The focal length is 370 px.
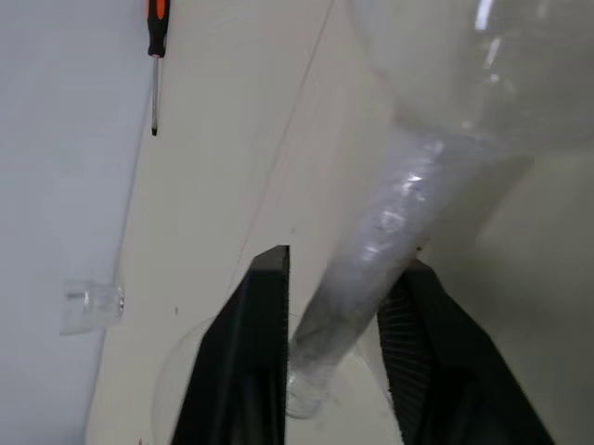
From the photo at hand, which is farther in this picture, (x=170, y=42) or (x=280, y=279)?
(x=170, y=42)

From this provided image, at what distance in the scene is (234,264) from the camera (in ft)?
0.78

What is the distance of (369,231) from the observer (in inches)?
2.91

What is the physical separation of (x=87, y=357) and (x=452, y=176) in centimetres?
71.1

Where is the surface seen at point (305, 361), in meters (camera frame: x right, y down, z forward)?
(0.004, 0.035, 0.093)

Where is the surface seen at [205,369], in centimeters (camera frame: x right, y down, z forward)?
(-1.5, 2.5, 6.1)

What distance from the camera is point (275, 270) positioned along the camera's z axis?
7.2 centimetres

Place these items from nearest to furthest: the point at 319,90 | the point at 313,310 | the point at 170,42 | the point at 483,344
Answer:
1. the point at 483,344
2. the point at 313,310
3. the point at 319,90
4. the point at 170,42

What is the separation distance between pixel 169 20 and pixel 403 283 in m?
0.47

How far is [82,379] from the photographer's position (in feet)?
2.09

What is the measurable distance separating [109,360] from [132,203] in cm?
27.3

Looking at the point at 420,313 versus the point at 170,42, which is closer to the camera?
the point at 420,313

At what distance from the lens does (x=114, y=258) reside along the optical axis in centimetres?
57.1

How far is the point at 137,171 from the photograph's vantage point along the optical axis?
52.6 cm

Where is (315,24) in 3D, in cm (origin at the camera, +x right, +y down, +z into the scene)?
(1.1, -9.5, 17.5)

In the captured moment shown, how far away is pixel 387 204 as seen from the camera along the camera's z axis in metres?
0.07

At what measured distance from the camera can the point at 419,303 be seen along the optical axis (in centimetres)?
6.7

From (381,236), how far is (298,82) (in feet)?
0.45

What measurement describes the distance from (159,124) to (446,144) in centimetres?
43.5

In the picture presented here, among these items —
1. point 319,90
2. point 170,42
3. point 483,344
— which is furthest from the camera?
point 170,42

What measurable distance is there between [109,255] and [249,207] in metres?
0.42

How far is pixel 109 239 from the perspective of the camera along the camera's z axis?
554 millimetres

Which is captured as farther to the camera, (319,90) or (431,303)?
(319,90)
